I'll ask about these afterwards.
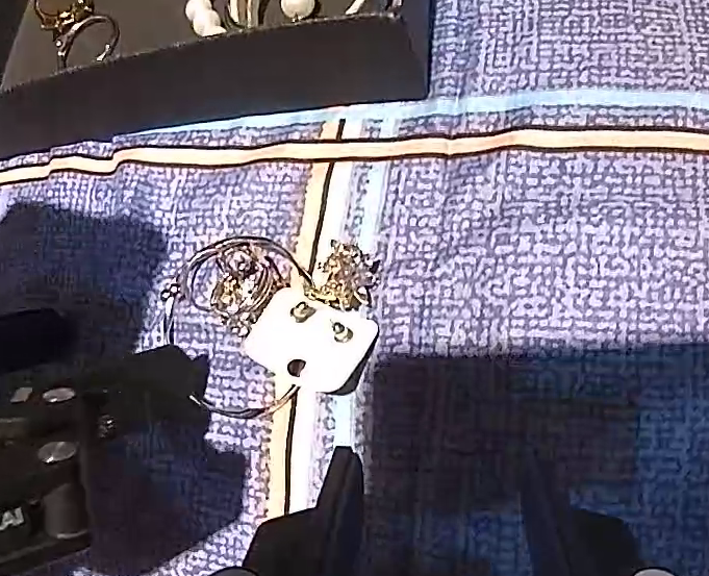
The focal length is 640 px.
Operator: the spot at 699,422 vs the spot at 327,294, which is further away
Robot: The spot at 327,294 sits farther back.
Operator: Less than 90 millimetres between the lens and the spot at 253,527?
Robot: No.
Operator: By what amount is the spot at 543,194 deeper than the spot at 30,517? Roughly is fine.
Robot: That's about 66 millimetres.
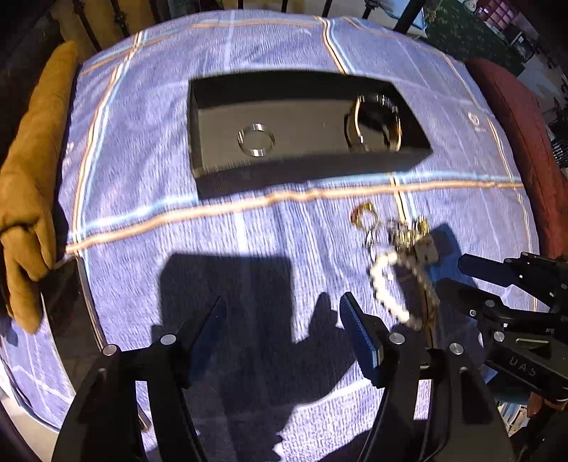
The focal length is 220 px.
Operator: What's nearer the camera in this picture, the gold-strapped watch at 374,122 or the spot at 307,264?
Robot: The spot at 307,264 is in front.
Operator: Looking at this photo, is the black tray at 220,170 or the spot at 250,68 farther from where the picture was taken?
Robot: The spot at 250,68.
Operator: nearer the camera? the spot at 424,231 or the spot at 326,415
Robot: Pretty sure it's the spot at 326,415.
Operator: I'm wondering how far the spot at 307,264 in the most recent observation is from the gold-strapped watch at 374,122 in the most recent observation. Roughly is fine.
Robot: Looks like 169 millimetres.
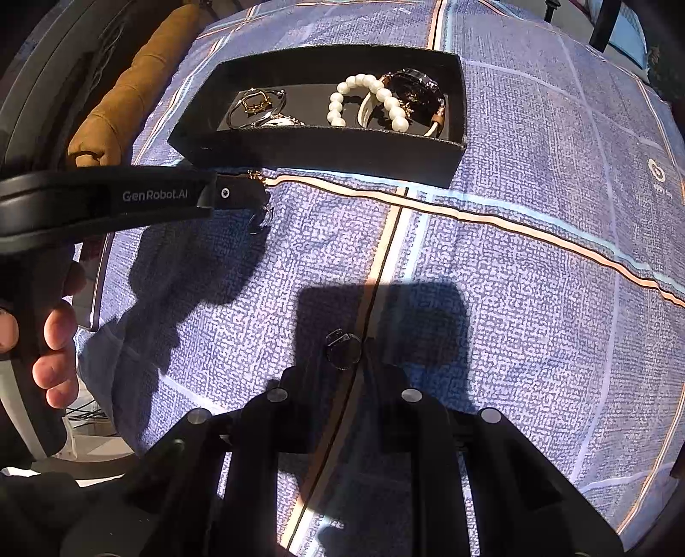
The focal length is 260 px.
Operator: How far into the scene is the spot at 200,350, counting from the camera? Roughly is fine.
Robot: I'd estimate 148 millimetres.
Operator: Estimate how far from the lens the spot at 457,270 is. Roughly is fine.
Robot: It's 131 millimetres away.
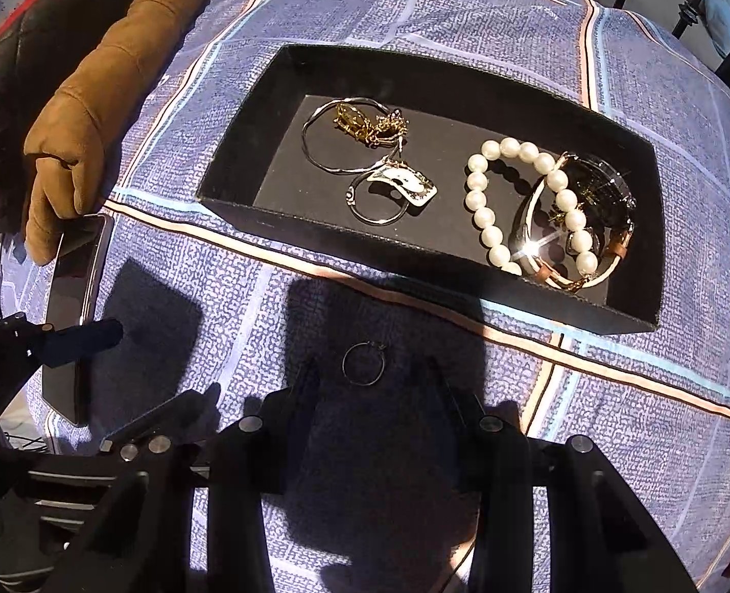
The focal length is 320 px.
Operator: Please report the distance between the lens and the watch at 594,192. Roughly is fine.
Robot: Approximately 110 millimetres.
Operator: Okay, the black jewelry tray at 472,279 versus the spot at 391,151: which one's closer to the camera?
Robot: It's the black jewelry tray at 472,279.
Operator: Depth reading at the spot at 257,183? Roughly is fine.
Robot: Around 151 millimetres.
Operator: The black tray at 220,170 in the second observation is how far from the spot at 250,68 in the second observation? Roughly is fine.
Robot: I get 162 millimetres.
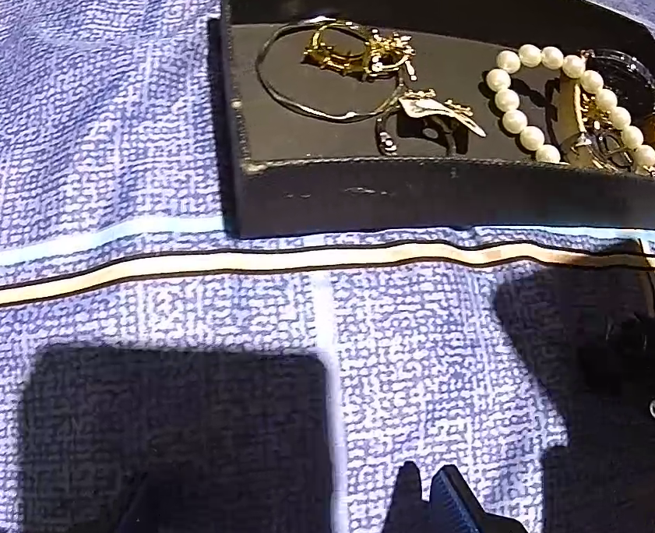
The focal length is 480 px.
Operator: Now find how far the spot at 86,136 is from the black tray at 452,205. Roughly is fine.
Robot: About 120 millimetres apart.
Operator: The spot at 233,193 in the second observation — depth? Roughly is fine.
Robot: That's 154 millimetres.
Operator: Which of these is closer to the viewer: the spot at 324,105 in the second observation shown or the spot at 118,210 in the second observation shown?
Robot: The spot at 118,210 in the second observation shown is closer.
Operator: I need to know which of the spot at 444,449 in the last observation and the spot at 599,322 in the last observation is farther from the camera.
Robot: The farther one is the spot at 599,322 in the last observation.
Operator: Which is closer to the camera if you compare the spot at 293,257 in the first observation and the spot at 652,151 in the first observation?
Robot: the spot at 652,151 in the first observation
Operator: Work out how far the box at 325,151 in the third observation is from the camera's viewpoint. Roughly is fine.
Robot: The depth is 141 millimetres.
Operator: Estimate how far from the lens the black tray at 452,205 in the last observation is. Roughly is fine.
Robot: It's about 142 millimetres away.
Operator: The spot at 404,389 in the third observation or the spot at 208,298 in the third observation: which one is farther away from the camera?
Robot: That would be the spot at 208,298 in the third observation.
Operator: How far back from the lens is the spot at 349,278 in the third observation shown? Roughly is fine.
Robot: 143 millimetres or so.
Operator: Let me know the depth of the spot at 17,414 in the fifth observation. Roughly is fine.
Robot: 117 millimetres, roughly.
